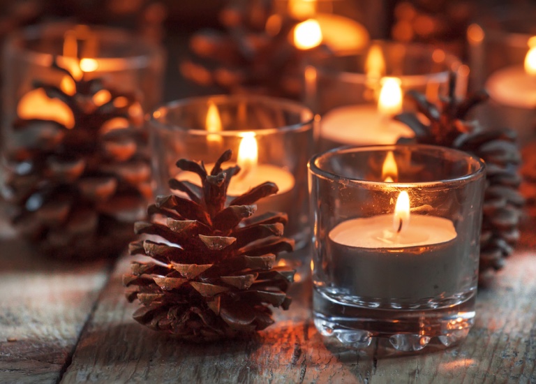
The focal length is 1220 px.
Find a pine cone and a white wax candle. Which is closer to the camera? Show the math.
Pine cone: at (493, 158), depth ≈ 40.8 cm
White wax candle: at (396, 257), depth ≈ 35.9 cm
Comparison: 35.9 < 40.8
Closer: white wax candle
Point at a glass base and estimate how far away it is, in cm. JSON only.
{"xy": [392, 325], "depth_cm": 36.5}
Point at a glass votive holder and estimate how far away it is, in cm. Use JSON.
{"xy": [395, 244], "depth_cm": 36.4}
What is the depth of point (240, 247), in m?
0.373
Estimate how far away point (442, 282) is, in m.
0.362
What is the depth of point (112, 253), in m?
0.449
